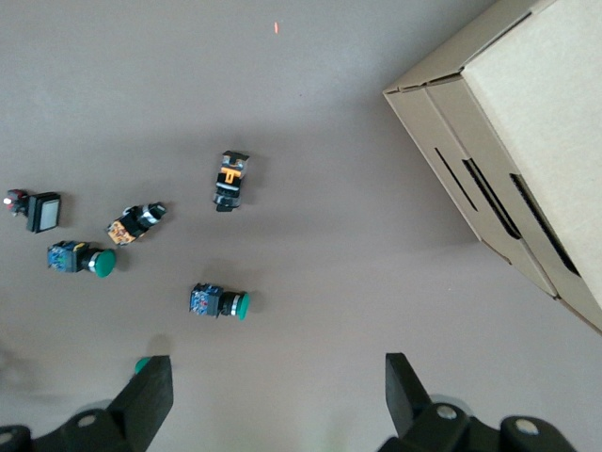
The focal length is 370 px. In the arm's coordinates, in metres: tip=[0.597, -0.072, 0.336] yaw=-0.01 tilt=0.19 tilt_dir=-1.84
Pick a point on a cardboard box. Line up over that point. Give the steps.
Cardboard box: at (526, 142)
Spot straight below the gripper: (304, 199)
Offset right in the image ≈ 0.141 m
Offset up in the image ≈ 0.088 m
Image right, in the arm's axes = (cos(yaw), sin(yaw)) = (cos(-0.01), sin(-0.01)) = (1.000, -0.010)
Image up, in the arm's axes = (-sin(yaw), cos(yaw)) = (0.010, 1.000)
Move = offset right · image right + offset up · image up = 0.141 · (1.000, -0.010) + 0.088 · (0.010, 1.000) = (0.142, 0.087) m
New position = tip + move = (0.597, -0.072) + (0.142, 0.087) = (0.739, 0.015) m
Distance to move = √(0.142² + 0.087²) = 0.167 m
Lined up already (within 0.02 m)? 0.167 ≥ 0.02, so no
